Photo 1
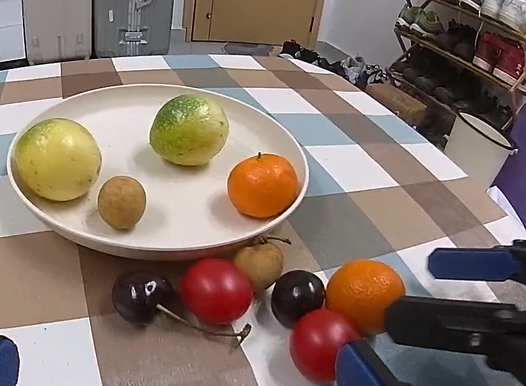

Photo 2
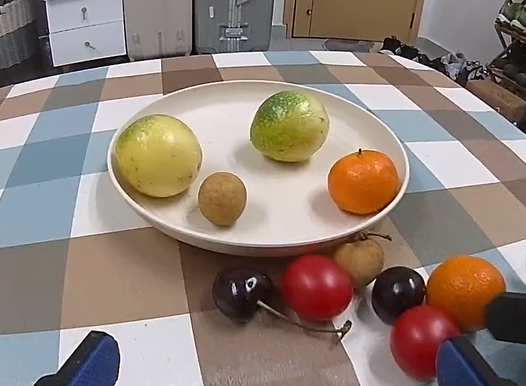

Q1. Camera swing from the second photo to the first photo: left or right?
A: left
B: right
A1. B

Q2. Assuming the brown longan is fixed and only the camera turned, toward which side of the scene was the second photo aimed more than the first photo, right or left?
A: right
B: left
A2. B

